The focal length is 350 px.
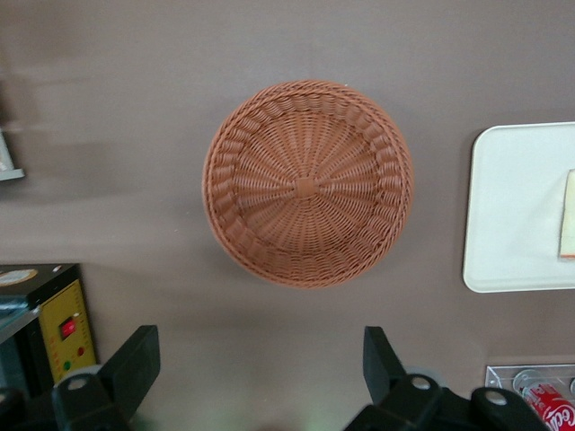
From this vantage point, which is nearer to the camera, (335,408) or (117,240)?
(117,240)

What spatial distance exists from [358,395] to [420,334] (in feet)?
0.535

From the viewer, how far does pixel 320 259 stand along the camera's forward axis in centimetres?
54.9

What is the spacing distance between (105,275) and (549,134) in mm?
731

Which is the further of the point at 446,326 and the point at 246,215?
the point at 446,326

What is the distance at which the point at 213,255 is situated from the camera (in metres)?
0.571

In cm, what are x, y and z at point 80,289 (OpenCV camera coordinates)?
(-34.7, 11.5, 57.4)

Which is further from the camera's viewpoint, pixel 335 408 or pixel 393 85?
pixel 335 408

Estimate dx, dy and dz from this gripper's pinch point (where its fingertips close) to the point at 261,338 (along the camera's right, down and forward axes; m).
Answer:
(-0.037, 0.154, 0.446)

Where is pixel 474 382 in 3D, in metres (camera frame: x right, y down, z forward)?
(0.333, 0.292, 0.624)

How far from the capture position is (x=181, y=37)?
489mm

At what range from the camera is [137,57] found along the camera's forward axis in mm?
496

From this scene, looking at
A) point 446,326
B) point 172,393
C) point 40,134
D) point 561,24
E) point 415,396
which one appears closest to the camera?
point 415,396

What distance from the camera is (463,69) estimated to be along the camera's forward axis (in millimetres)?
492

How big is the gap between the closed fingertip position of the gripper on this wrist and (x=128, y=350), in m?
0.060

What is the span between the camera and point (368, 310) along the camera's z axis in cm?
59.1

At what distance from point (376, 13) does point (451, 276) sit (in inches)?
16.39

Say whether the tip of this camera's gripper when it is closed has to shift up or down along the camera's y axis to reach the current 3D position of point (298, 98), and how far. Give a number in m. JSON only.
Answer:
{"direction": "up", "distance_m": 0.216}

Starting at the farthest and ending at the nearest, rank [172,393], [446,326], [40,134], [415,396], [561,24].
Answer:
[172,393]
[446,326]
[40,134]
[561,24]
[415,396]

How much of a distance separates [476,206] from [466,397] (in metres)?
0.355

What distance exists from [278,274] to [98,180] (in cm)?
31.8

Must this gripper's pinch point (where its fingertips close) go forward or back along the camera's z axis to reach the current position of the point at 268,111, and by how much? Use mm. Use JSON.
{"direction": "forward", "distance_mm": 317}

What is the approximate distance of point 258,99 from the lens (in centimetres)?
45.4

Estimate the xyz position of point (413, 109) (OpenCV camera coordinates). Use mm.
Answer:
(181, -161, 507)

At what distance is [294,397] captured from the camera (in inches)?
25.19

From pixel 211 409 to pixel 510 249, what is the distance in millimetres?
598

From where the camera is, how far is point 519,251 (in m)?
0.558
